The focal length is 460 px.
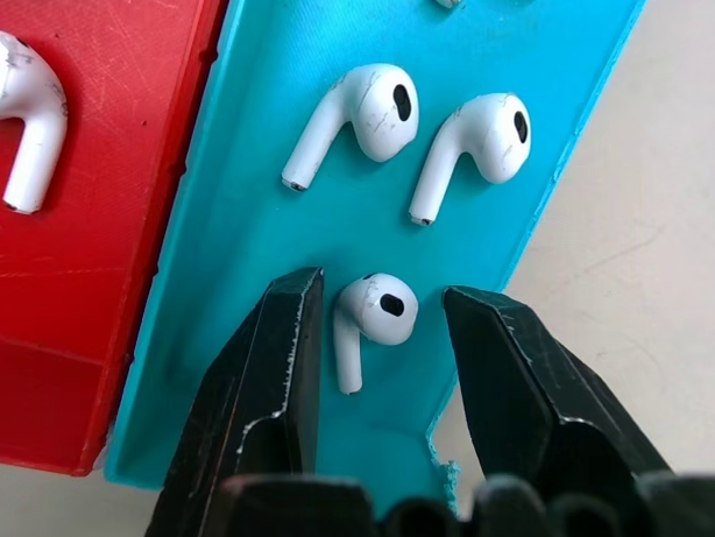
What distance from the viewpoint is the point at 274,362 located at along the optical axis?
0.221 feet

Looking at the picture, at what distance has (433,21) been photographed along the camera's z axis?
91 millimetres

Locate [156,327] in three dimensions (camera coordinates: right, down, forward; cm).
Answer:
(-3.3, 1.0, 7.5)

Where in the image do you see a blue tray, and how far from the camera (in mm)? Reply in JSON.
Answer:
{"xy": [547, 118], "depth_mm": 99}

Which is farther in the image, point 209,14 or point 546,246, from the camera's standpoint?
point 546,246

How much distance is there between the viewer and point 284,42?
89 millimetres

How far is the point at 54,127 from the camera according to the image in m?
0.083

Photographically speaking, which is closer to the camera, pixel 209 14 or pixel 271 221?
pixel 209 14

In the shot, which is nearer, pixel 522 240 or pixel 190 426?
pixel 190 426

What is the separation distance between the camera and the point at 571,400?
64 mm

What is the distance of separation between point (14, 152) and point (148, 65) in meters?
0.031

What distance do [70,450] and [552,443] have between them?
8.0 centimetres

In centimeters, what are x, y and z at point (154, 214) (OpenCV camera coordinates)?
(-3.3, -0.9, 7.4)

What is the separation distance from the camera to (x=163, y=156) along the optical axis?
7.2 centimetres

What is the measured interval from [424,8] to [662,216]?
75 mm

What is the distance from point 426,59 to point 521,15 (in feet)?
0.070

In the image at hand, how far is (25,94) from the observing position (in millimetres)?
77

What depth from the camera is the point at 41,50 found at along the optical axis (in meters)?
0.083
